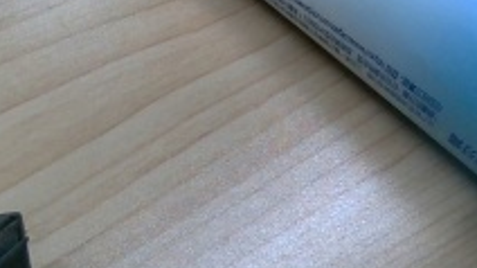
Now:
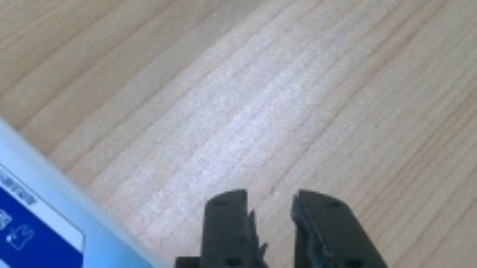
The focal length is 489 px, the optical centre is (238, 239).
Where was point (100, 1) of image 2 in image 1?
out of view
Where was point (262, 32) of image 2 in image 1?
out of view
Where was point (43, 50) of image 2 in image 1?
out of view
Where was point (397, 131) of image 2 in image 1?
out of view
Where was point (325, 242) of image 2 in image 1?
on the gripper
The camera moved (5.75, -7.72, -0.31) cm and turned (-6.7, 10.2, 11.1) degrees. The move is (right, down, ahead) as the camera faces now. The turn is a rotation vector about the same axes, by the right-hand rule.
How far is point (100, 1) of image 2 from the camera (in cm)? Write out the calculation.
Same point in image 1: out of view, so can't triangulate
Depth: about 15.3 cm
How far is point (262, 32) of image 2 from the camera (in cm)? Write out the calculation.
Same point in image 1: out of view, so can't triangulate
Depth: about 15.7 cm
